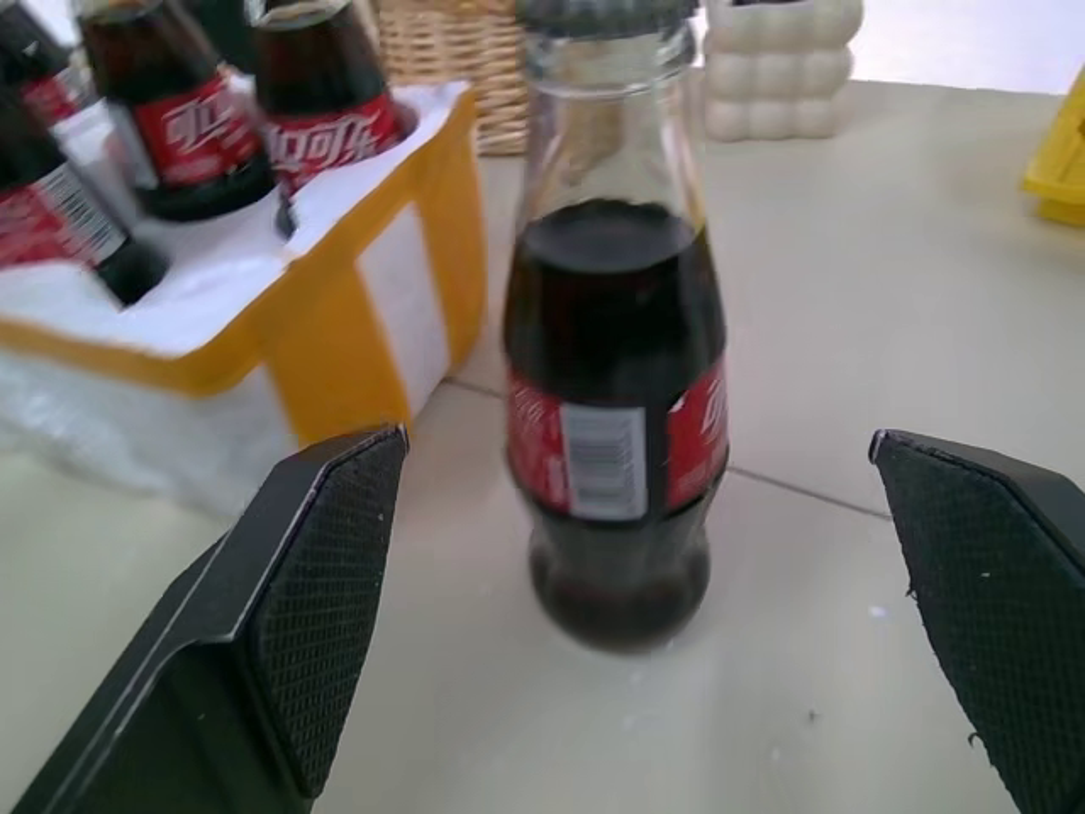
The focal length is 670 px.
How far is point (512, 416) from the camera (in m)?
0.162
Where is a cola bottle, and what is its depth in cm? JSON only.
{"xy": [322, 89], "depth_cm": 22.5}
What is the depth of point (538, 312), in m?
0.140
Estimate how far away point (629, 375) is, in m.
0.138
